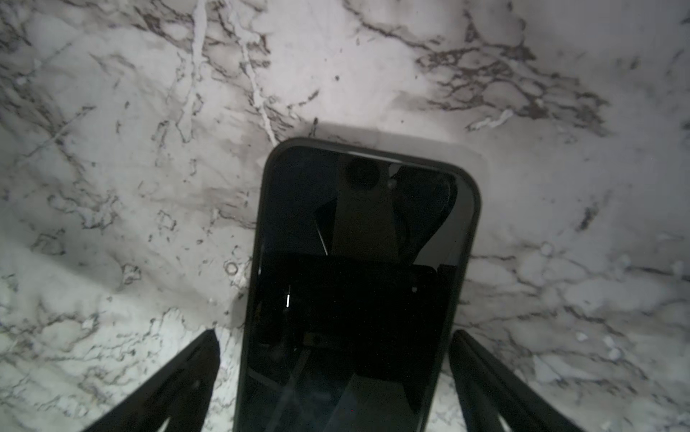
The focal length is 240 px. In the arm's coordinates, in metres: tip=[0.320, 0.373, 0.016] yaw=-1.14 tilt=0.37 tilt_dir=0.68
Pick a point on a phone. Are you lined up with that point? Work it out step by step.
Phone: pixel (358, 280)
Spot straight below the gripper: (333, 339)
Gap right in the image ~ 0.010 m
Gap up in the image ~ 0.024 m
Image right, in the arm's axes = (cos(yaw), sin(yaw)) = (cos(-1.14), sin(-1.14)) = (0.418, -0.909)
Image up, in the arm's axes = (-sin(yaw), cos(yaw)) = (0.909, 0.418)
Move = gap right * image right + gap up * image up = 0.010 * (0.418, -0.909) + 0.024 * (0.909, 0.418) = (0.026, 0.001) m
Goal = tip + move = (0.320, 0.373) + (0.026, 0.001) = (0.346, 0.374) m
Distance to move = sqrt(0.026**2 + 0.001**2) = 0.026 m
Lined up (within 0.02 m)? 0.026 >= 0.02, so no
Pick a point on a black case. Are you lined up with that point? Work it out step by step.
Black case: pixel (261, 224)
Spot straight below the gripper: (333, 339)
Gap right in the image ~ -0.028 m
Gap up in the image ~ 0.044 m
Image right, in the arm's axes = (cos(yaw), sin(yaw)) = (cos(-1.14), sin(-1.14)) = (0.418, -0.909)
Image up, in the arm's axes = (-sin(yaw), cos(yaw)) = (0.909, 0.418)
Move = gap right * image right + gap up * image up = -0.028 * (0.418, -0.909) + 0.044 * (0.909, 0.418) = (0.028, 0.044) m
Goal = tip + move = (0.320, 0.373) + (0.028, 0.044) = (0.348, 0.417) m
Distance to move = sqrt(0.028**2 + 0.044**2) = 0.052 m
Lined up (within 0.02 m)? 0.052 >= 0.02, so no
